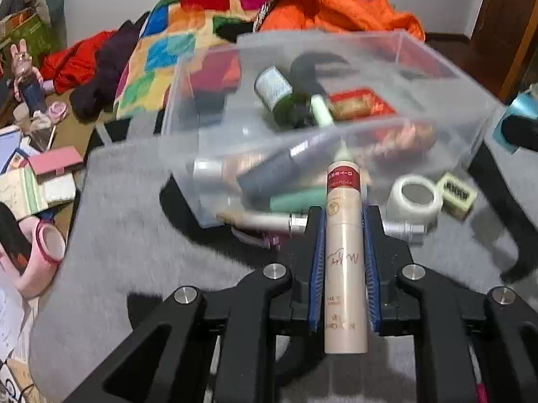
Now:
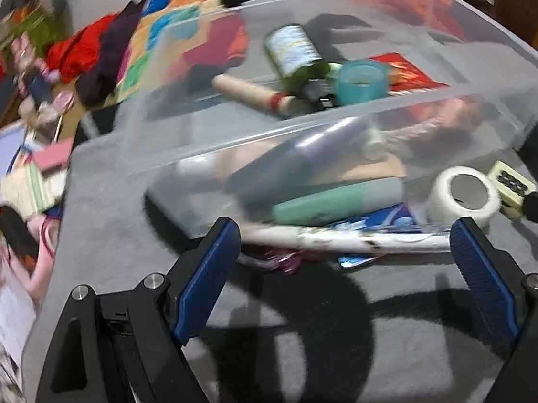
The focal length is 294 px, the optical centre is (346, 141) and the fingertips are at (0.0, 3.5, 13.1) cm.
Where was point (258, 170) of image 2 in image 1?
[258, 171]
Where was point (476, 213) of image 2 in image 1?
[421, 211]
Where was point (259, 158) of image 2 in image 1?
[258, 163]
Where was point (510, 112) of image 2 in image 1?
[460, 137]
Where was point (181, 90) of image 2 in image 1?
[190, 108]
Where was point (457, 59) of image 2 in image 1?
[419, 93]
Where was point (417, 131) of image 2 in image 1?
[380, 149]
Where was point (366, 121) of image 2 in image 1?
[339, 138]
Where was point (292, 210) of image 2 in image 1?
[283, 204]
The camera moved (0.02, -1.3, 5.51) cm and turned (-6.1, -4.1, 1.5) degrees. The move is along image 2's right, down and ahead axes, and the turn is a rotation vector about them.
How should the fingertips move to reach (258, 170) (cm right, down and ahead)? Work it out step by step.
In image 1: (258, 171)
Lens distortion: small
With the camera's turn undone = (258, 171) rotated by (6.1, 4.1, -1.5) degrees = (281, 141)
Parallax in y = 141 - 170 = -29 px
Pixels from centre = 141 - 141 = 0 px
Depth = (focal length · move down - pixels from centre · move ahead) / parallax = (294 · (-1.3) - 0 · 5.51) / (-29) = (-382.2 - 0) / (-29) = -382.2 / (-29) = 13.2 cm
Right of the camera ≈ -4.1 cm
Down from the camera ≈ 1.4 cm
Offset = (right, down, depth) - fingertips = (-4.1, 1.4, 13.2) - (0.0, 3.5, 13.1) = (-4.1, -2.1, 0.1) cm
Would closing now pinch that exact spot? no
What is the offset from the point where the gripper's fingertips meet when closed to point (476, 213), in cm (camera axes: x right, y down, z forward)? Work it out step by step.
In image 1: (421, 211)
Lens distortion: too large to triangulate
Depth ≈ 14.1 cm
Right of the camera ≈ 6.9 cm
Down from the camera ≈ 3.8 cm
Offset = (right, down, depth) - fingertips = (6.9, 3.8, 14.1) - (0.0, 3.5, 13.1) = (6.9, 0.3, 1.0) cm
Would closing now pinch that exact spot? no
